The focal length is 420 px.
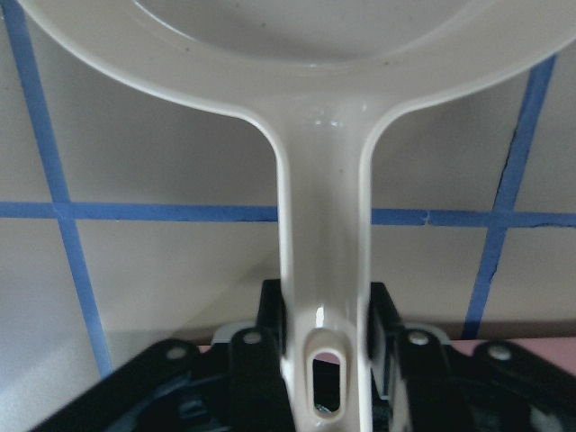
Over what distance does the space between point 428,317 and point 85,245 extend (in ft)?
0.65

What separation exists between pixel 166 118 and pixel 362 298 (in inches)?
5.07

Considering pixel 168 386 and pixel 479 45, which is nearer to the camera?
pixel 168 386

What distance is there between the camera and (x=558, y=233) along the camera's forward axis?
225mm

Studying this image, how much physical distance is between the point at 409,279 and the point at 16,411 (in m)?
0.27

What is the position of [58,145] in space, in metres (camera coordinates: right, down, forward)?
(-0.116, -0.035, 0.207)

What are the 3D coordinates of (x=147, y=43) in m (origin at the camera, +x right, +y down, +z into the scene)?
(-0.054, -0.064, 0.155)

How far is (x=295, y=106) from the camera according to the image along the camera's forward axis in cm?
14.4

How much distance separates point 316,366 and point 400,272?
0.322ft

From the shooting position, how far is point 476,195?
0.708ft

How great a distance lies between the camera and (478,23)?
0.16m

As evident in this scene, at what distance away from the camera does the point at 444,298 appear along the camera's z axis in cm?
24.0

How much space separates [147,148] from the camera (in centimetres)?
20.8

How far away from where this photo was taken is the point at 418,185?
0.21 metres

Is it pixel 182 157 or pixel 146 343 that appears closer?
pixel 182 157

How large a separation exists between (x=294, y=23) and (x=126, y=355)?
21.4 cm

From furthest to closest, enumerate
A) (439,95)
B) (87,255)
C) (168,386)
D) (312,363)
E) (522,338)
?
(522,338)
(87,255)
(312,363)
(439,95)
(168,386)

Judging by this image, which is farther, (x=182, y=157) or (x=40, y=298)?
(x=40, y=298)

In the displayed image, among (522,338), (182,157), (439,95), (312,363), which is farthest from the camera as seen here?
(522,338)

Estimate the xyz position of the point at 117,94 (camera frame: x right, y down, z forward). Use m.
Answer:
(-0.083, -0.057, 0.198)

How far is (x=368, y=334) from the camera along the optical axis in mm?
140

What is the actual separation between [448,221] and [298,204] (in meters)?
0.11

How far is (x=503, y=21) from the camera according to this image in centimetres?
14.8
